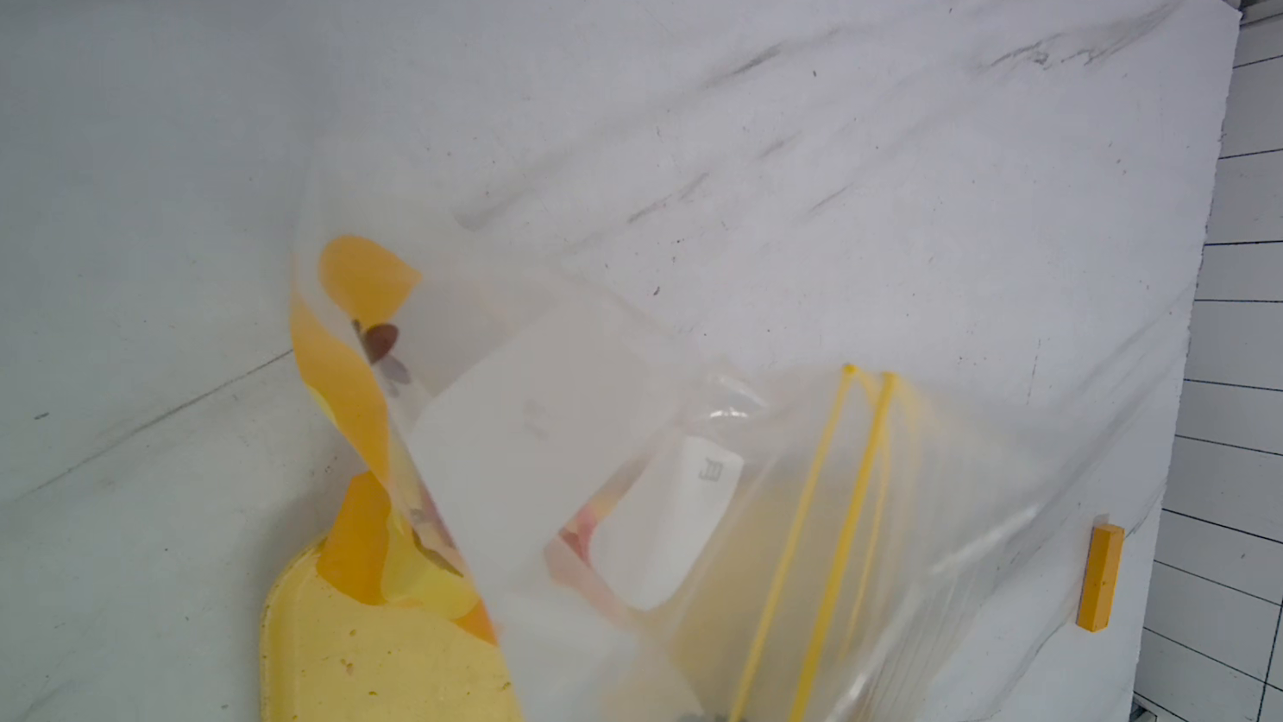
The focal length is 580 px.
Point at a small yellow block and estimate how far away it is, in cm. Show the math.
Location: (1107, 535)
Opposite edges: (1091, 631), (1109, 525)
Size in pixels = √((1109 − 1091)² + (631 − 525)²) = 108 px
Physical size ≈ 9.4 cm
Distance from the camera = focal length × physical size ÷ size in pixels = 580 × 9.4 ÷ 108 = 50.5 cm
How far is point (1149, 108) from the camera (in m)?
0.464
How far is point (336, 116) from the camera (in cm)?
19.0
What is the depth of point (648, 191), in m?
0.251
